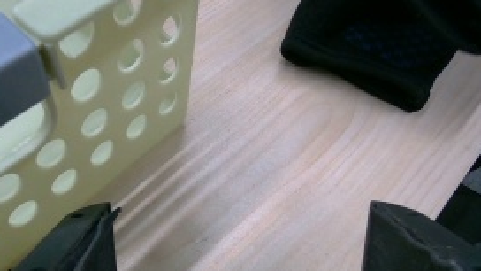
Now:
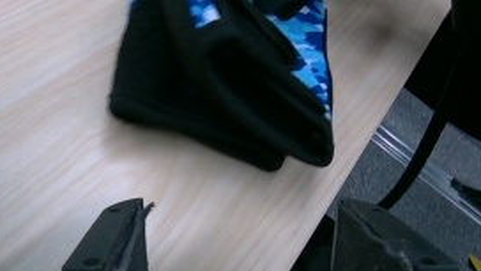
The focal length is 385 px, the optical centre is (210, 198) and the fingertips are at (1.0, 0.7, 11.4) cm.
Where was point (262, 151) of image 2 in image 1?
[406, 88]
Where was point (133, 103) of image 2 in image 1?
[299, 45]
